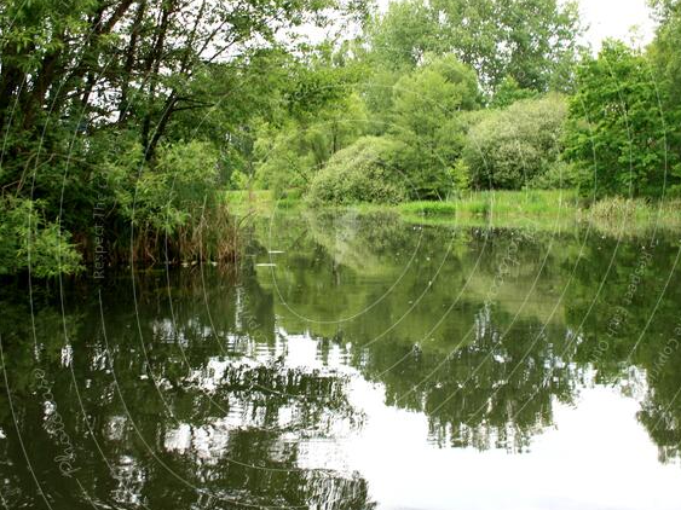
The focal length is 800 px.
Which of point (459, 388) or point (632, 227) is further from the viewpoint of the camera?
point (632, 227)

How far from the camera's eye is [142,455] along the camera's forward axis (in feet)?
18.2

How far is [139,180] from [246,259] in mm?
6422

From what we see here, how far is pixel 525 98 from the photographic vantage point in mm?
24005

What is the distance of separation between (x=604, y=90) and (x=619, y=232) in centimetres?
512

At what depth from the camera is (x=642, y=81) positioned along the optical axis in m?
25.3

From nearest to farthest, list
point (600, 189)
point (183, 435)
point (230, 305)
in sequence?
point (183, 435) < point (230, 305) < point (600, 189)

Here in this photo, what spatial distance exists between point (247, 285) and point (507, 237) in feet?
41.9

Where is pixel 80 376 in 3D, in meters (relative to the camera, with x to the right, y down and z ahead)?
(-2.53, 1.18, 7.81)

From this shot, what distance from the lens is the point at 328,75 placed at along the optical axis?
20.2 meters

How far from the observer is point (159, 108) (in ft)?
57.5

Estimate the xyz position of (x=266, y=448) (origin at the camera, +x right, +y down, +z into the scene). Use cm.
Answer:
(-53, 140, 576)

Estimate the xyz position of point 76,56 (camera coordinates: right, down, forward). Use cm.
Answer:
(-490, -370, 1506)

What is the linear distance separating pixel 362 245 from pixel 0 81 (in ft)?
40.5

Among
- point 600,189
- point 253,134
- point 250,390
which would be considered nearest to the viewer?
point 250,390

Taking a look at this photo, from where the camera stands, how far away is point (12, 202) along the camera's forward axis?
12348mm

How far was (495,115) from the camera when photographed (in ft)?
79.8

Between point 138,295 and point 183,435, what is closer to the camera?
point 183,435

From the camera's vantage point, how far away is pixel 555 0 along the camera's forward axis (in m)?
14.4

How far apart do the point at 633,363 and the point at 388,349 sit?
2679 millimetres

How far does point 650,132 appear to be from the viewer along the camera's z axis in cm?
2466

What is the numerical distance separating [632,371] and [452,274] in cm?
847
